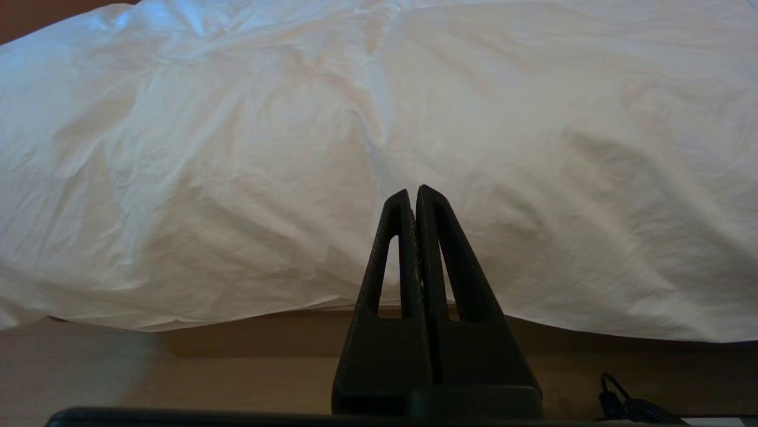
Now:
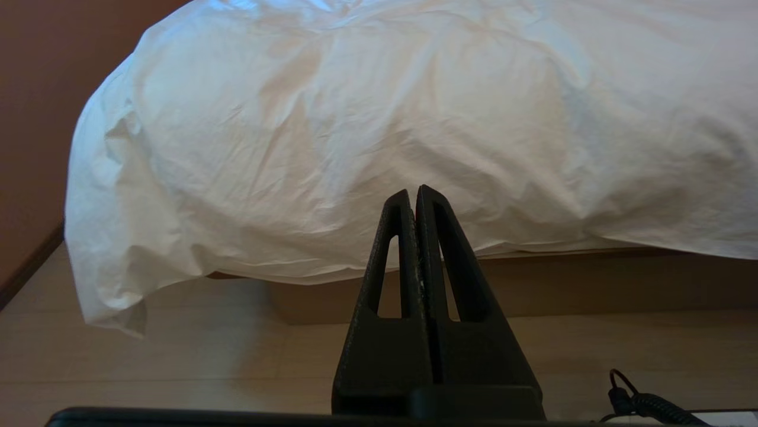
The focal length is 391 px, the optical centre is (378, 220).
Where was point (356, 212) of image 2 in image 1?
[160, 269]
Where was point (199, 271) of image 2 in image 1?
[14, 322]
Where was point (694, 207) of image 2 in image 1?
[514, 274]
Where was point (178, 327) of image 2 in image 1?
[65, 358]
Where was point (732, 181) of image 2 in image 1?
[540, 252]
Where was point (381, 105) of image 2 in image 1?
[175, 158]
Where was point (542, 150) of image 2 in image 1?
[343, 211]
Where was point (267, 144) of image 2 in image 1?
[61, 194]
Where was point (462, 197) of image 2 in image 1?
[270, 257]
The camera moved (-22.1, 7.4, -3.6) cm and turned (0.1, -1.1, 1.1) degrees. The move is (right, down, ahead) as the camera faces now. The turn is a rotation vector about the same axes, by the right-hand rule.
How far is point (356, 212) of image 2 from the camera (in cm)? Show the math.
In image 1: (160, 269)
Lens distortion: small
With the camera's turn undone = (160, 269) rotated by (-0.1, 1.1, -1.1) degrees = (171, 273)
Shift in x = 171 - 356 = -185 px
Pixels from centre = 171 - 378 = -207 px
Depth = (focal length * move right - pixels from centre * move ahead) / shift = (391 * (-22.1) - (-207) * (-3.6)) / (-185) = (-8641.1 - 745.2) / (-185) = -9386.3 / (-185) = 50.7 cm
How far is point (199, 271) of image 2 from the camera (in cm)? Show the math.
In image 1: (14, 322)
Lens distortion: small
With the camera's turn undone = (14, 322) rotated by (-0.1, 1.1, -1.1) degrees = (30, 328)
Shift in x = 30 - 199 = -169 px
Pixels from centre = 30 - 378 = -348 px
Depth = (focal length * move right - pixels from centre * move ahead) / shift = (391 * (-22.1) - (-348) * (-3.6)) / (-169) = (-8641.1 - 1252.8) / (-169) = -9893.9 / (-169) = 58.5 cm
